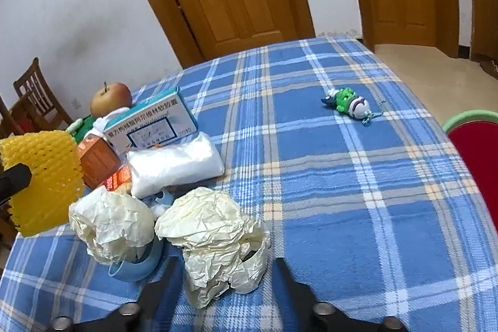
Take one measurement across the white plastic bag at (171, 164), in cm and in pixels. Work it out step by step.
Physical size ≈ 6.5 cm
Endpoints: (131, 175), (218, 152)
Size in pixels = √((218 - 131)² + (175 - 152)²) = 90 px
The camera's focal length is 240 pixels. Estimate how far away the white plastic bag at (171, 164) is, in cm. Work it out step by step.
Distance from the camera = focal length · physical size / size in pixels = 240 · 6.5 / 90 = 17.3 cm
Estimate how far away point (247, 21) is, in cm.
141.7
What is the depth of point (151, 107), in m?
0.21
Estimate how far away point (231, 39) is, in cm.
156.4
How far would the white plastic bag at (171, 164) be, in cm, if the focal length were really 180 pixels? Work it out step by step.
Distance from the camera = focal length · physical size / size in pixels = 180 · 6.5 / 90 = 13.0 cm
